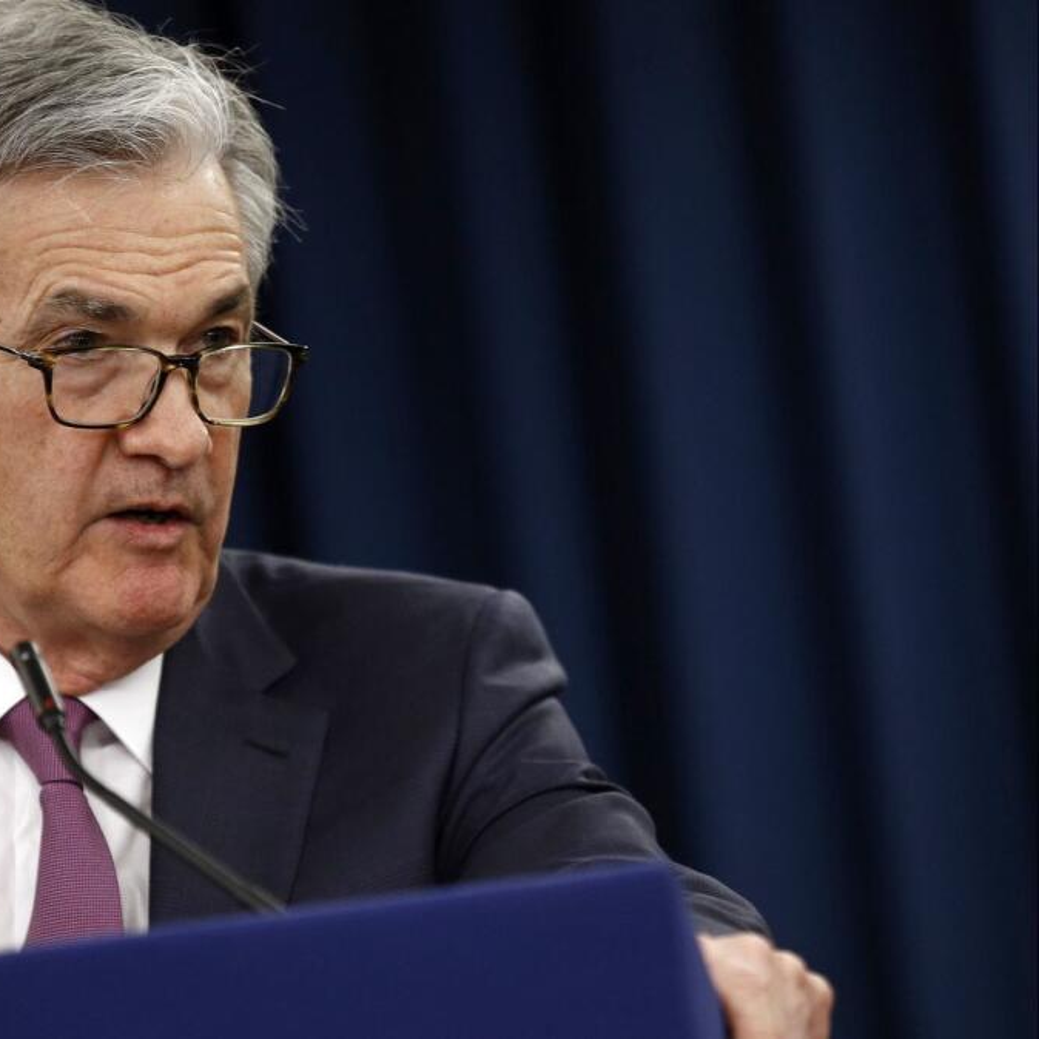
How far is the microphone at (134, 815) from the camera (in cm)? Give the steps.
Edge pixels: (12, 646), (272, 914)
Actual size across the line of sight ≈ 16.0 cm
Apparent size = √((272 − 12)² + (914 − 646)²) = 373 px
Focal length ≈ 12570 px
Distance = focal length × actual size ÷ apparent size = 12570 × 16.0 ÷ 373 = 539.2 cm
